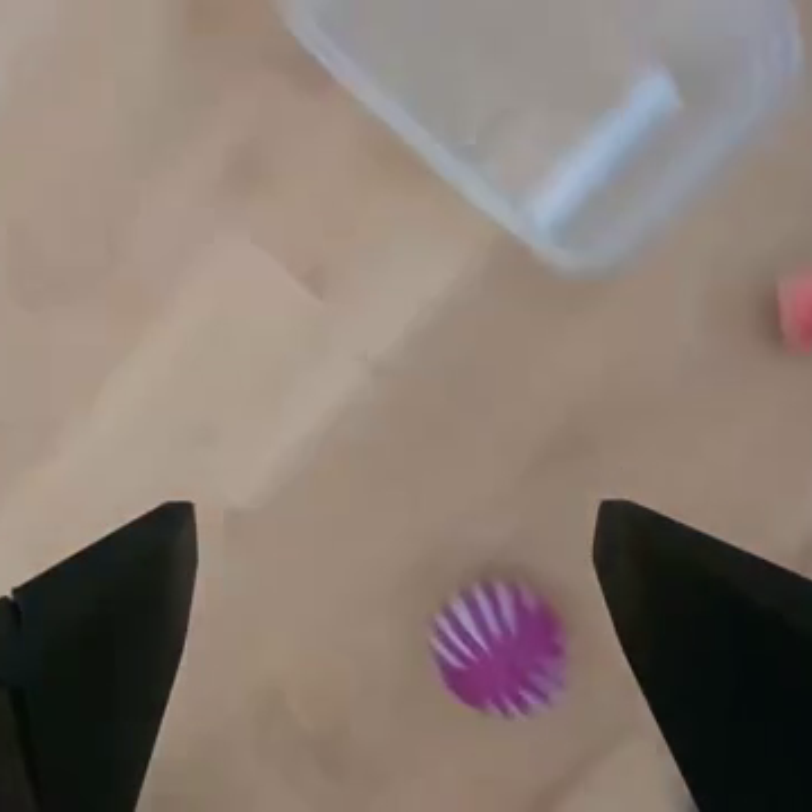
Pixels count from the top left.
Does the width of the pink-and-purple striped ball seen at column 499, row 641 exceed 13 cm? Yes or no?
no
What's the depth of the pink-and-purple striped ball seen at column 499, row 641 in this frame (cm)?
approx. 31.0 cm
